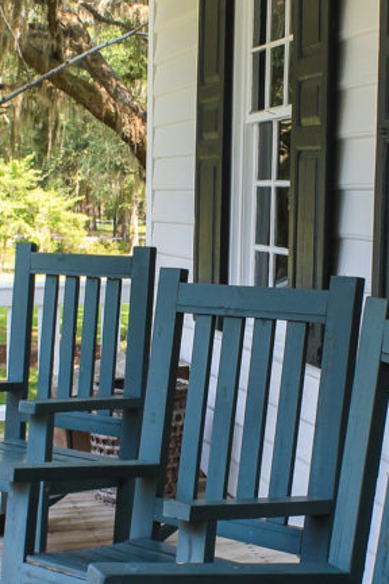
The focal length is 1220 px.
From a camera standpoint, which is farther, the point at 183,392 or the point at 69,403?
the point at 183,392

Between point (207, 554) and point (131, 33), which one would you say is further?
point (131, 33)

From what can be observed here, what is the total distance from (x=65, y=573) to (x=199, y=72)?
329cm

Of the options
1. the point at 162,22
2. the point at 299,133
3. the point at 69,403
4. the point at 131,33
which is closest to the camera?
the point at 69,403

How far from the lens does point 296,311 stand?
8.72 feet

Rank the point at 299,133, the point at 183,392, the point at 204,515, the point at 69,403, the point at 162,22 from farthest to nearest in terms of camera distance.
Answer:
the point at 162,22 → the point at 183,392 → the point at 299,133 → the point at 69,403 → the point at 204,515

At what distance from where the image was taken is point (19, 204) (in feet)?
43.7

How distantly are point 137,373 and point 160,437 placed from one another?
2.32ft

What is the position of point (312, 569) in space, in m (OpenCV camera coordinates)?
(0.20, 0.48, 2.08)

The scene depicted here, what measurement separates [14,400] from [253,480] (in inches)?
69.9

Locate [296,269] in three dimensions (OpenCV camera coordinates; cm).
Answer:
(36, -8, 433)

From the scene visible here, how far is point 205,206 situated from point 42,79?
5.69m

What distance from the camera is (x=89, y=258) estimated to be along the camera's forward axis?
156 inches

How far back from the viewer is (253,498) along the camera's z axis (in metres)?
2.53

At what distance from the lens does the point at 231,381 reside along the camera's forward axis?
2760 mm

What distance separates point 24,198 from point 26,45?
277cm

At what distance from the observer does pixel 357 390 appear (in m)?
2.16

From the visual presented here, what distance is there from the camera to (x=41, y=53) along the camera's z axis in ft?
35.7

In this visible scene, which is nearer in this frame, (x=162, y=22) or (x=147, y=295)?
(x=147, y=295)

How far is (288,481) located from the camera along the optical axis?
263 centimetres

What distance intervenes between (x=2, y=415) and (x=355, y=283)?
12.7 ft

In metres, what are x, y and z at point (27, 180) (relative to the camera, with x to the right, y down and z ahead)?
(-1.80, -1.19, 13.25)

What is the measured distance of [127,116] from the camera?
36.2 ft
